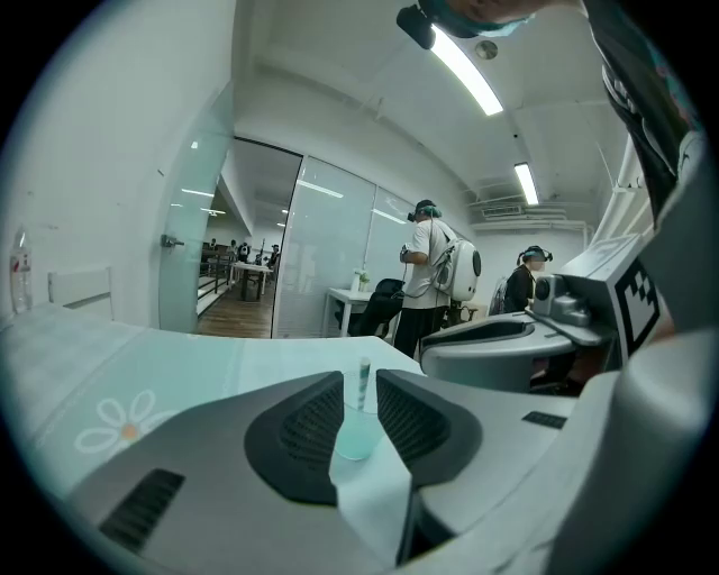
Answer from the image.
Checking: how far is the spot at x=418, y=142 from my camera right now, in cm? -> The spot at x=418, y=142 sits about 234 cm away.
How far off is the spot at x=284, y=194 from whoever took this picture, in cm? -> Looks like 221 cm.
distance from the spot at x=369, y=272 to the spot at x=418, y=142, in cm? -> They're about 247 cm apart.
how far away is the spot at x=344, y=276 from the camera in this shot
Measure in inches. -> Maybe 88 in.
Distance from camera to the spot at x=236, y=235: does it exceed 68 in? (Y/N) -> Y
